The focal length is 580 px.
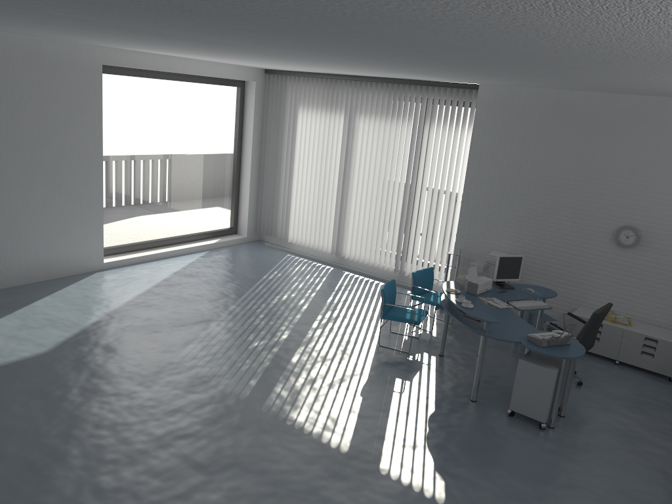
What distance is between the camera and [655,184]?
7001mm

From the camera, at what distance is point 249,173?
10.8 metres

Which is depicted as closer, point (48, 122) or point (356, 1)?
point (356, 1)

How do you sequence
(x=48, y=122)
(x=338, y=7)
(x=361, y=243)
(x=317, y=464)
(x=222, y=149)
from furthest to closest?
(x=222, y=149) > (x=361, y=243) > (x=48, y=122) > (x=317, y=464) > (x=338, y=7)

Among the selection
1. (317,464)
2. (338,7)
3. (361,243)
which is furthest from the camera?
(361,243)

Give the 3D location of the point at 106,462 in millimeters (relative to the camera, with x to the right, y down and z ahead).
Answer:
(-1739, 1599, 4411)

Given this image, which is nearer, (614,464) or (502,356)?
(614,464)

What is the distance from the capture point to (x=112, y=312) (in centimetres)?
722

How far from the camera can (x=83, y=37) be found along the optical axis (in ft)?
20.7

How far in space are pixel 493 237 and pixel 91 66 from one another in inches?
238

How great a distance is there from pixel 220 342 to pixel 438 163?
4239 millimetres

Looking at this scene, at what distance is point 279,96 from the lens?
10.4 m

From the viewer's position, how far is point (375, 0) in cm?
222

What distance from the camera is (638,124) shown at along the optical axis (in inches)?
276

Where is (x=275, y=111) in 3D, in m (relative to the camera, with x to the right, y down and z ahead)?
(-1.10, -2.54, 10.56)

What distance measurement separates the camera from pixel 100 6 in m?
3.28

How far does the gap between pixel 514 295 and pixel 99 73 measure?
625 cm

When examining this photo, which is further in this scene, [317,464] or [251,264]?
[251,264]

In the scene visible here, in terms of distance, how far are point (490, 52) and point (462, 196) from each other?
16.1 feet

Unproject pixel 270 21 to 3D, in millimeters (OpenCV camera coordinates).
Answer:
(-367, -1279, 3235)

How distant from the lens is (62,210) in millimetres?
8041

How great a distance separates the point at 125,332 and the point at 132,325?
0.20m

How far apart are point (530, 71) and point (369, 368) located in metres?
3.42
